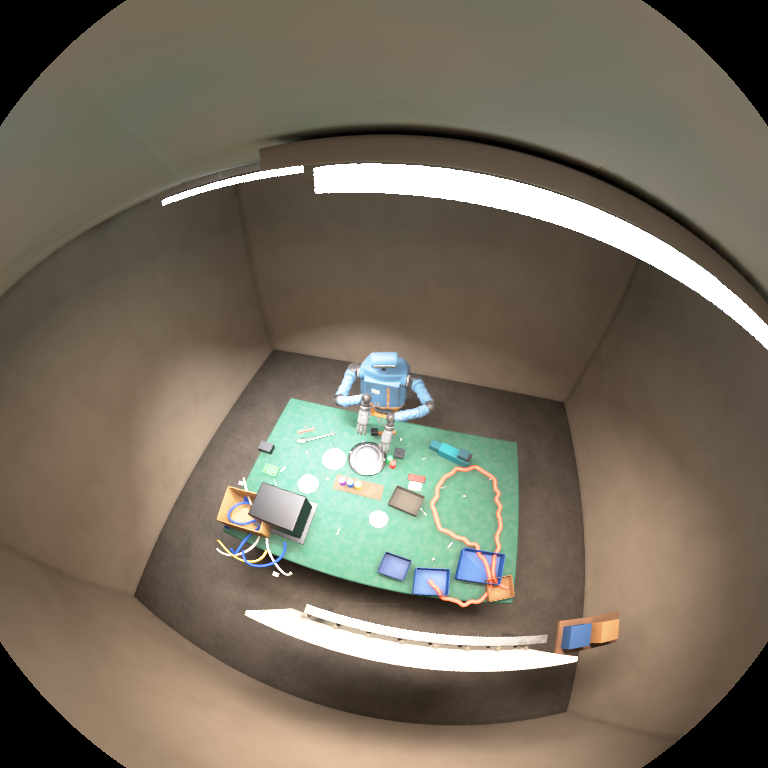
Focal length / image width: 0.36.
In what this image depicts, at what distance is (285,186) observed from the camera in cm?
230.5

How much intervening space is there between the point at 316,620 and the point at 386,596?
3.823 feet

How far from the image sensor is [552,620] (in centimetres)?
160.3

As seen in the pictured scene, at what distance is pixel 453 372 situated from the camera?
3647mm

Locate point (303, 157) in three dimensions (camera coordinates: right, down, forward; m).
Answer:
(-0.086, -0.241, 0.220)

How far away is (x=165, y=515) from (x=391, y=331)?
3497 millimetres

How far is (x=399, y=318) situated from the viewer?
127.96 inches

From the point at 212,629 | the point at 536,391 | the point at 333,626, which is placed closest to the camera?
the point at 333,626

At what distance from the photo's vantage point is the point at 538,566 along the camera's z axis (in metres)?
2.02

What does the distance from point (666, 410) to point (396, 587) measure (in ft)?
8.20

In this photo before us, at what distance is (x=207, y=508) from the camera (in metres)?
2.36

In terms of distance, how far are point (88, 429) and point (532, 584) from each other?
4102mm

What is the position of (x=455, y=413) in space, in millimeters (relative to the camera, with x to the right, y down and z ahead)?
(883, 364, 3354)

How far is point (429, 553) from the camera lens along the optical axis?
1597 millimetres

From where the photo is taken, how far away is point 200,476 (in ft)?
8.55

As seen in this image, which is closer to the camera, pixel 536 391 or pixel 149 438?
pixel 149 438

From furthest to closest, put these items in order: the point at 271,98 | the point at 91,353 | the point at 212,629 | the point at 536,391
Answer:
the point at 536,391
the point at 212,629
the point at 91,353
the point at 271,98

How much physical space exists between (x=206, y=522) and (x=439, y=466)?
2.43 m

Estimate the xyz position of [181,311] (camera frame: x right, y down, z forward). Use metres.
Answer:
(-2.001, -0.717, 2.187)

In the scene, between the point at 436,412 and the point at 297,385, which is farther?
the point at 297,385

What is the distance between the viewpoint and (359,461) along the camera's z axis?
2033 millimetres

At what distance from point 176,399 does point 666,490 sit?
452.3 centimetres

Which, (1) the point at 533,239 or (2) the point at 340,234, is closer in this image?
(1) the point at 533,239
